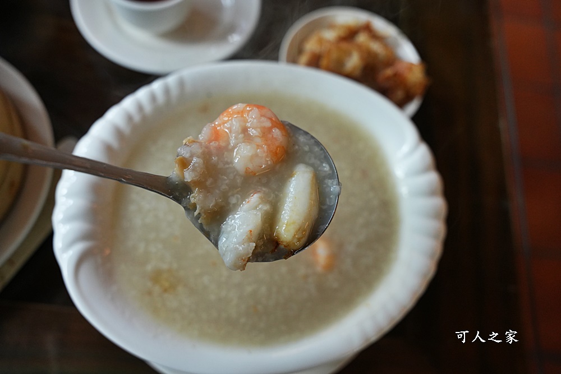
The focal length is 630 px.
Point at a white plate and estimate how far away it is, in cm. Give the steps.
Pixel: (347, 17)
Opposite edges: (294, 22), (420, 57)
Size in the image = sqrt((420 - 294)^2 + (57 - 22)^2) = 131 px
Real size ≈ 9.6 cm
Distance from the camera = focal length * real size / size in the image = 630 * 9.6 / 131 = 46.2 cm
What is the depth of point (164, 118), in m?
0.37
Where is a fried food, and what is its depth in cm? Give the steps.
Pixel: (364, 60)
Opposite edges: (308, 36), (426, 87)
Size in the image = sqrt((426 - 308)^2 + (87 - 36)^2) = 129 px
Real size ≈ 9.1 cm
Distance from the camera = focal length * real size / size in the image = 630 * 9.1 / 129 = 44.4 cm
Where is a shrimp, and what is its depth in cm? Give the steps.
Pixel: (249, 137)
Opposite edges: (208, 124), (285, 152)
Size in the image = sqrt((285 - 208)^2 + (152 - 124)^2) = 82 px
Real size ≈ 3.8 cm
Distance from the camera = focal length * real size / size in the image = 630 * 3.8 / 82 = 29.2 cm
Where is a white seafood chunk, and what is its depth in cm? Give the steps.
Pixel: (298, 208)
Opposite edges: (289, 249), (307, 165)
Size in the image = sqrt((307 - 289)^2 + (249 - 165)^2) = 86 px
Real size ≈ 3.9 cm
Distance from the camera = focal length * real size / size in the image = 630 * 3.9 / 86 = 28.6 cm
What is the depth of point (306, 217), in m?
0.28
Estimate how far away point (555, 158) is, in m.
0.56
